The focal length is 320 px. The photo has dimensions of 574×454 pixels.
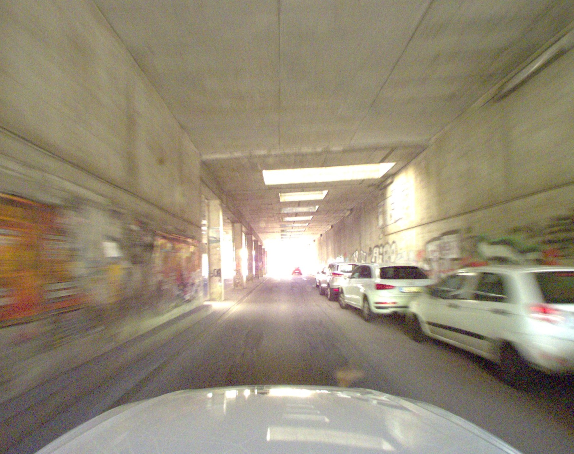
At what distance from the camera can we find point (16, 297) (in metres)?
2.75

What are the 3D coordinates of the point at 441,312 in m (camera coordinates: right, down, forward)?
(2.59, 1.44, 5.48)

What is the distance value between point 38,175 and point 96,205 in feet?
3.39

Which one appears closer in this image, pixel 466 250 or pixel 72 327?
pixel 72 327

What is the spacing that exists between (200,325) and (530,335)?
250 inches

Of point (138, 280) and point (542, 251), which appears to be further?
point (542, 251)

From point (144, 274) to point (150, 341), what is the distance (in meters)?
1.19

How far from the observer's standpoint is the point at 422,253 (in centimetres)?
1096

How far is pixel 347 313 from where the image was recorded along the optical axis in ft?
33.0

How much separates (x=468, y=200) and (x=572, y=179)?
9.29ft

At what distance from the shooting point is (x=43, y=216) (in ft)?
10.4

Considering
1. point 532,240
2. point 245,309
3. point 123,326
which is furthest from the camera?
point 245,309

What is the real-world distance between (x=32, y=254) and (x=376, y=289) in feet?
23.5

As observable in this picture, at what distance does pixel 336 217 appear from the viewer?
24.5m

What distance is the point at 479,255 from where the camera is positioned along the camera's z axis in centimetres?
794

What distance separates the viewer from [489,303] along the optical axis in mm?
4448

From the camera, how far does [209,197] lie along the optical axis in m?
12.9

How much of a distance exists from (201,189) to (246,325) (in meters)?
4.51

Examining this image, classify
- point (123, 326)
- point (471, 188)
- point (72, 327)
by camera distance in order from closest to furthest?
point (72, 327)
point (123, 326)
point (471, 188)

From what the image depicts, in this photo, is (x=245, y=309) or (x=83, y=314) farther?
(x=245, y=309)

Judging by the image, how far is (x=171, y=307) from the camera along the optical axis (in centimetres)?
689

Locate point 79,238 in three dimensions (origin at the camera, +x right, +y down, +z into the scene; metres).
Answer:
(-2.53, 0.13, 3.75)

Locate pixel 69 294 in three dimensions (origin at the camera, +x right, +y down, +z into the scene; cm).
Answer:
(-251, 76, 348)
